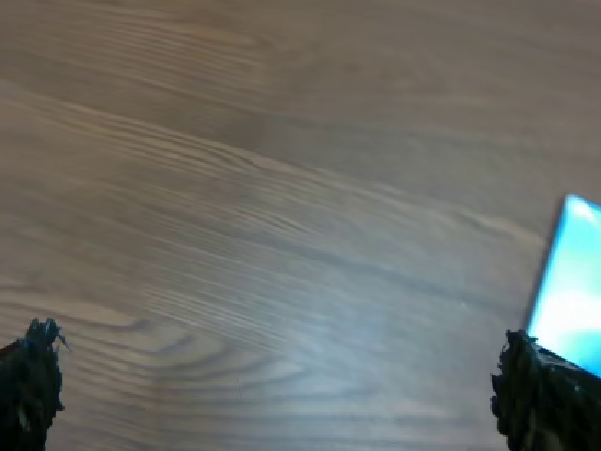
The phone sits 38.2 cm from the gripper's fingertips.
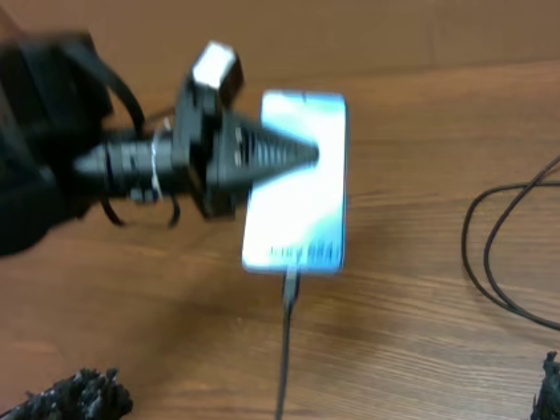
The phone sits 24.4 cm from the gripper's fingertips.
